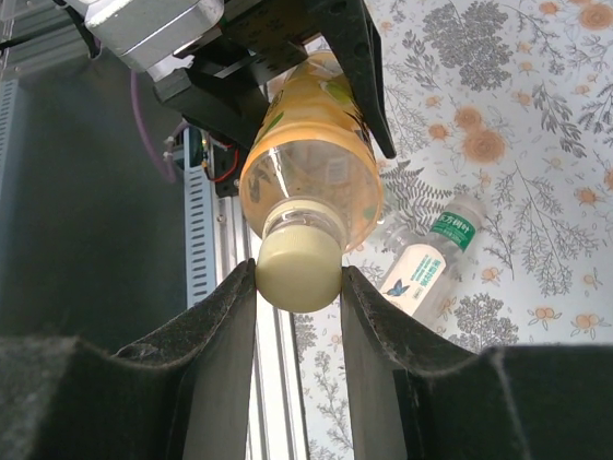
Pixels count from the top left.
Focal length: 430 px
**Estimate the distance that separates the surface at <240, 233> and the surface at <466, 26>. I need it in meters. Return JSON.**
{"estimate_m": 0.41}

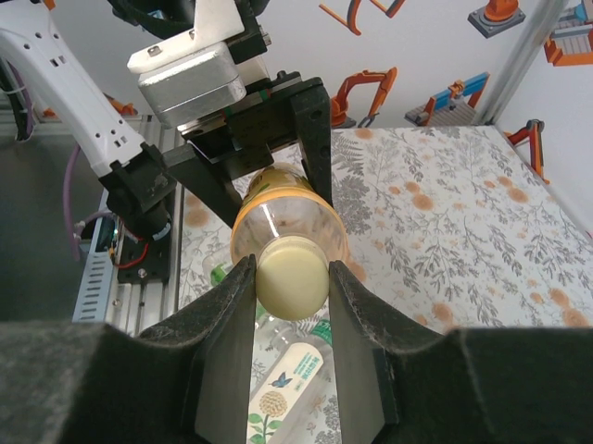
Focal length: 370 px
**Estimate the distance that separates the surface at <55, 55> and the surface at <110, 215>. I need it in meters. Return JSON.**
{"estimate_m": 0.26}

